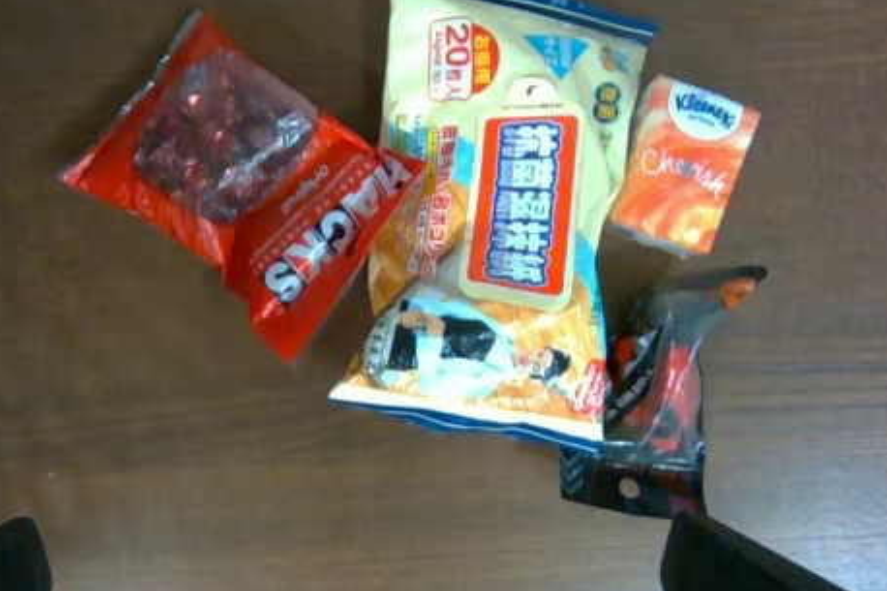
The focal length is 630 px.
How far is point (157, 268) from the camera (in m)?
0.336
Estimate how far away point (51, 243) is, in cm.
33.7
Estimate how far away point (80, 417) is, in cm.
33.8
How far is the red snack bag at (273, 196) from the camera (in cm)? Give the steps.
Actual size ≈ 13.6 cm
Edges: (141, 91), (359, 265)
Size in pixels = √((359 - 141)² + (265 - 91)²) = 279 px
Depth = focal length · actual size / size in pixels = 630 · 13.6 / 279 = 30.7 cm
